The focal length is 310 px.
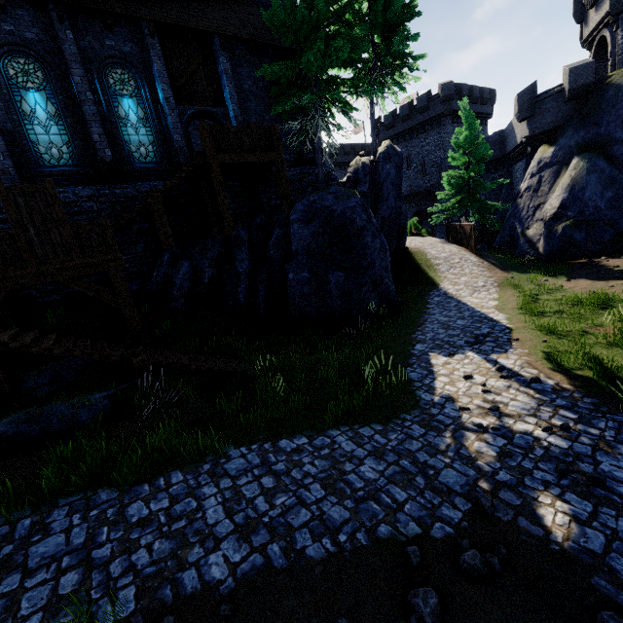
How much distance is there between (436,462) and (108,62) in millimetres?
17341

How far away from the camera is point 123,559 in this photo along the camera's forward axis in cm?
418

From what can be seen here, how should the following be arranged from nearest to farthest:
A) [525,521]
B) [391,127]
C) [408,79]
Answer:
1. [525,521]
2. [408,79]
3. [391,127]

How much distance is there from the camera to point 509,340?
33.5ft

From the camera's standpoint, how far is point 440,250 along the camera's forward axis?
22109 mm

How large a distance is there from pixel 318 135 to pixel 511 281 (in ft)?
38.6

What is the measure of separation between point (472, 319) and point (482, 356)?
3516 mm

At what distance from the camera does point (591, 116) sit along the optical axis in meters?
19.8

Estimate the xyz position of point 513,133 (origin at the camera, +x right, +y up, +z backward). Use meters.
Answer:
(18.53, 16.30, -28.58)

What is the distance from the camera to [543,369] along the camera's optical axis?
8.20 metres

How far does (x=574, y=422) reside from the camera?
6188 mm

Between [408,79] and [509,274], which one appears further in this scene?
[408,79]

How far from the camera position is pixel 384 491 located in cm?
522

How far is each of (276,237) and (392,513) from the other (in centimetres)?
1186

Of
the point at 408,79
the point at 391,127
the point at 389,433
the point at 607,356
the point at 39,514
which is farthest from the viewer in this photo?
the point at 391,127

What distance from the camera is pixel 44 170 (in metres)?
11.2

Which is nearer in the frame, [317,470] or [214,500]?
[214,500]

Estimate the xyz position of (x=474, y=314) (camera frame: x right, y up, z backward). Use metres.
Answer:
(6.85, -0.14, -13.08)

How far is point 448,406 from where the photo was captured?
24.6ft

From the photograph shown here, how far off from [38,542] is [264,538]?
3270 mm

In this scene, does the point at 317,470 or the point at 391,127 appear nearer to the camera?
the point at 317,470

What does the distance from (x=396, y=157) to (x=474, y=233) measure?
7.21 meters

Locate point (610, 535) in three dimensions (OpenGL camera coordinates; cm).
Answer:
(398, -299, -414)
